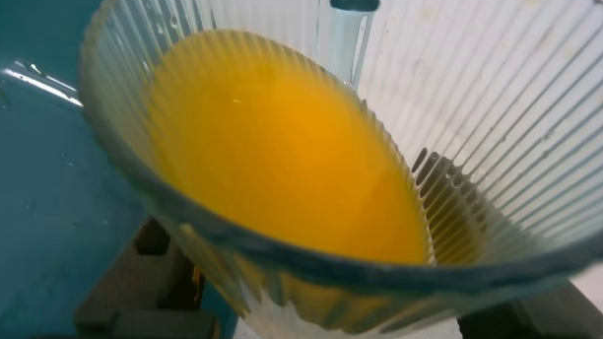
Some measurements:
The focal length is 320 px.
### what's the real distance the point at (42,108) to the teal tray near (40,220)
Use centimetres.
7.0

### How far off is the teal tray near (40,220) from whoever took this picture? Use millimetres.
177

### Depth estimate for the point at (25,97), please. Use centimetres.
19.0

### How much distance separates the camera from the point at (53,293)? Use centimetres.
17.0

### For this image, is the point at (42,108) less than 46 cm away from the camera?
yes

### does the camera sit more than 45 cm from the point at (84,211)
no

